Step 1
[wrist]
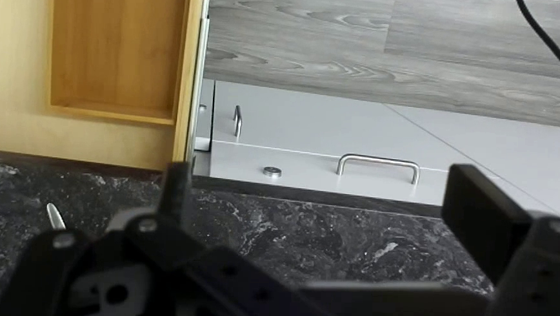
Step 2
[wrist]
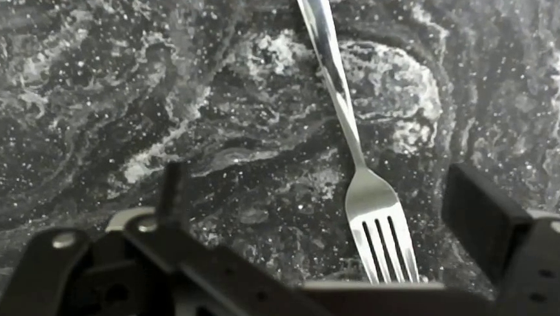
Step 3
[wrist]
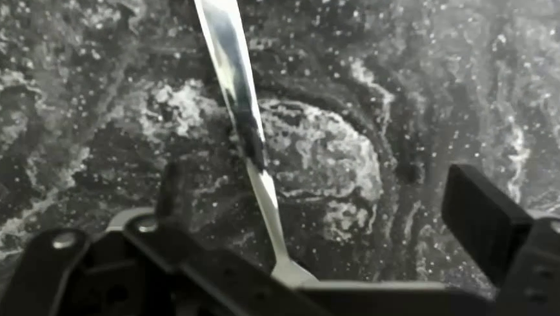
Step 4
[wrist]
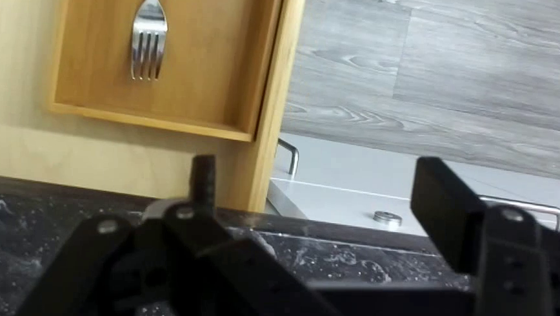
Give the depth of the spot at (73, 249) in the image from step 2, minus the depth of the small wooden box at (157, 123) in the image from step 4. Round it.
-0.24 m

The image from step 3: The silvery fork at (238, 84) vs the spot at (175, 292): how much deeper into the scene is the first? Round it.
0.06 m

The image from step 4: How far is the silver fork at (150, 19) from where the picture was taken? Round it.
0.37 m

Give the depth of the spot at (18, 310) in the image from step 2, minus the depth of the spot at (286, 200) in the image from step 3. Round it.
-0.10 m

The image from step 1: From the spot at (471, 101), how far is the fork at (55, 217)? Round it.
1.25 m

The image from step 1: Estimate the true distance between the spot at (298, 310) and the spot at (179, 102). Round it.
0.47 m

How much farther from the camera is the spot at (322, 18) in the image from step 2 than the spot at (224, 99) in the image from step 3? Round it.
0.04 m

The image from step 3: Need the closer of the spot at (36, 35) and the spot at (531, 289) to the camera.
the spot at (531, 289)

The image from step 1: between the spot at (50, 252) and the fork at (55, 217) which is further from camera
the fork at (55, 217)

